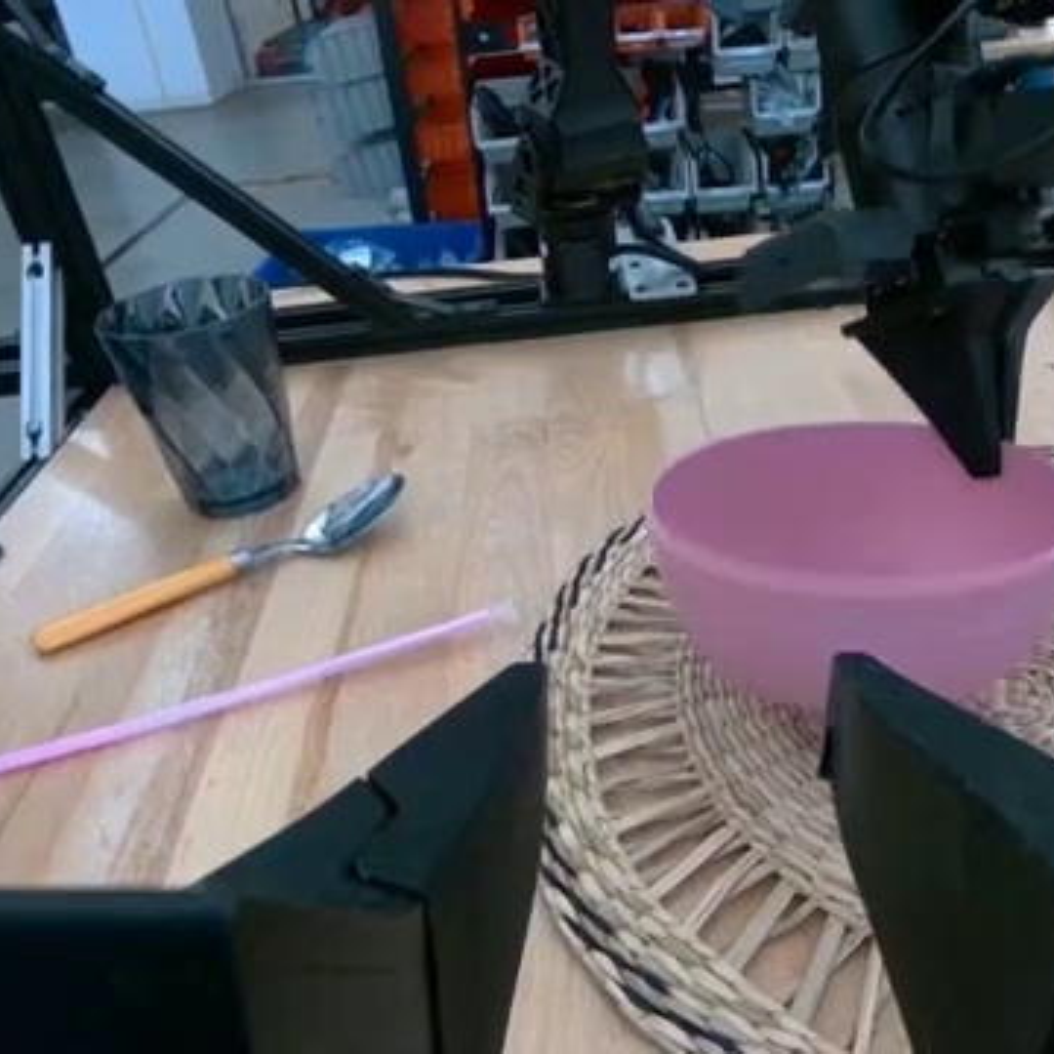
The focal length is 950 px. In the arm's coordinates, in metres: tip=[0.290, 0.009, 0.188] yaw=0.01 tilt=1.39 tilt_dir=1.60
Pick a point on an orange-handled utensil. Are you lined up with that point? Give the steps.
Orange-handled utensil: at (352, 513)
Spot straight below the gripper: below the image
Error right in the image ≈ -0.150 m
Error up in the image ≈ 0.342 m
Image right, in the arm's axes = (cos(yaw), sin(yaw)) = (cos(0.01), sin(0.01)) = (1.000, 0.010)
Image up, in the arm's axes = (-sin(yaw), cos(yaw)) = (-0.010, 1.000)
Move = error right * image right + error up * image up = -0.150 * (1.000, 0.010) + 0.342 * (-0.010, 1.000) = (-0.153, 0.341) m
Target = tip + move = (0.290, 0.009) + (-0.153, 0.341) = (0.137, 0.350) m
Distance to move = sqrt((-0.153)^2 + 0.341^2) = 0.374 m
Lined up (within 0.02 m)? 0.374 >= 0.02, so no
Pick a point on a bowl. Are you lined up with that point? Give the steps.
Bowl: at (838, 546)
Spot straight below the gripper: below the image
Error right in the image ≈ 0.077 m
Error up in the image ≈ 0.247 m
Image right, in the arm's axes = (cos(yaw), sin(yaw)) = (cos(0.01), sin(0.01)) = (1.000, 0.010)
Image up, in the arm's axes = (-sin(yaw), cos(yaw)) = (-0.010, 1.000)
Move = error right * image right + error up * image up = 0.077 * (1.000, 0.010) + 0.247 * (-0.010, 1.000) = (0.075, 0.248) m
Target = tip + move = (0.290, 0.009) + (0.075, 0.248) = (0.365, 0.257) m
Distance to move = sqrt(0.075^2 + 0.248^2) = 0.259 m
Lined up (within 0.02 m)? 0.259 >= 0.02, so no
